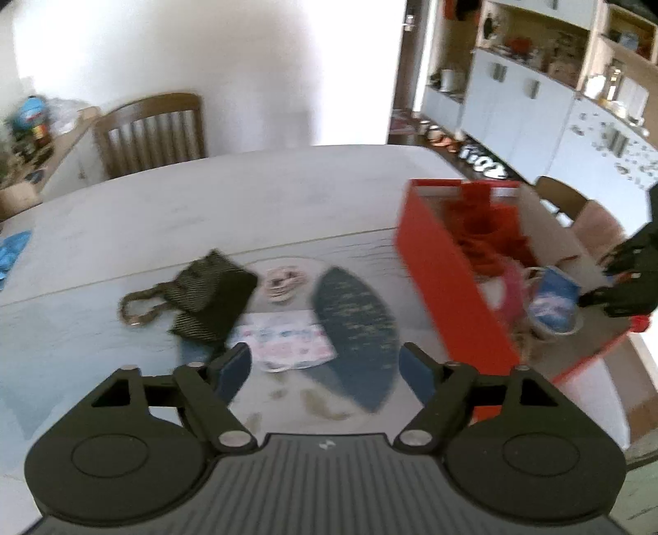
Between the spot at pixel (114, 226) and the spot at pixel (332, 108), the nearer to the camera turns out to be the spot at pixel (114, 226).
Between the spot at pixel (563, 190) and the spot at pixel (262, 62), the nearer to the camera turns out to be the spot at pixel (563, 190).
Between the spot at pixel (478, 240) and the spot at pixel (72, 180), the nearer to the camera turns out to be the spot at pixel (478, 240).
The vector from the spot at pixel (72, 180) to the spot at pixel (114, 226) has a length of five hundred twenty millimetres.
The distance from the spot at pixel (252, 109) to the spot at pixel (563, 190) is one thousand one hundred twenty-one millimetres.
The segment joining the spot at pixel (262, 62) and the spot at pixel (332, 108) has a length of three hundred seventy-three millimetres.
